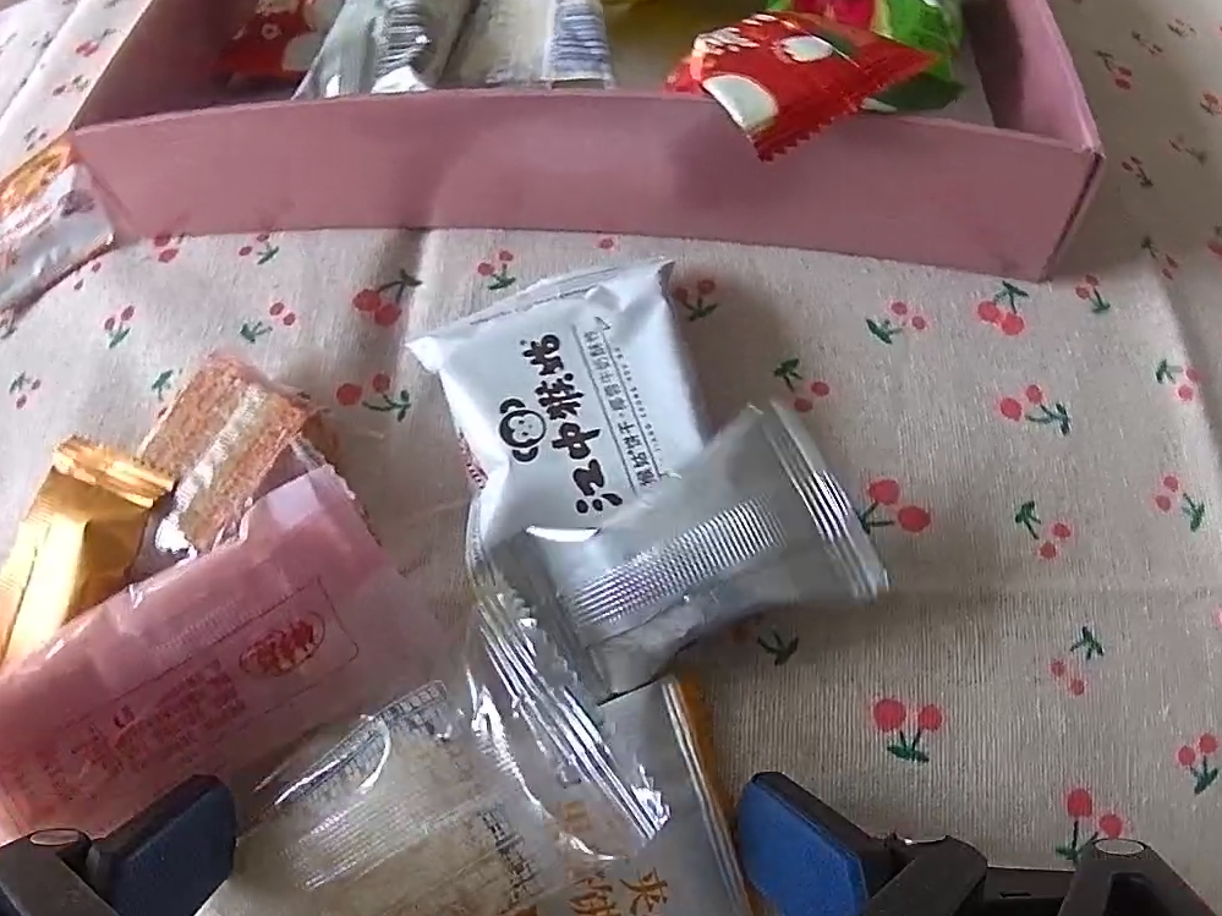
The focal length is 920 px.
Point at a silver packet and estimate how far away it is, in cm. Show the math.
Position in the image: (754, 527)
Endpoints: (558, 642), (841, 486)
Apparent size = √((841 - 558)² + (642 - 486)²) = 323 px
Real size ≈ 5.8 cm
Distance = focal length · real size / apparent size = 920 · 5.8 / 323 = 16.5 cm
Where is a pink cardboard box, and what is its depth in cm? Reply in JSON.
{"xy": [182, 152], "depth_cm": 20.4}
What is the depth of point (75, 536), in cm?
17.6
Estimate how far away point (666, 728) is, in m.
0.151
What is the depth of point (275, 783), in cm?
15.0
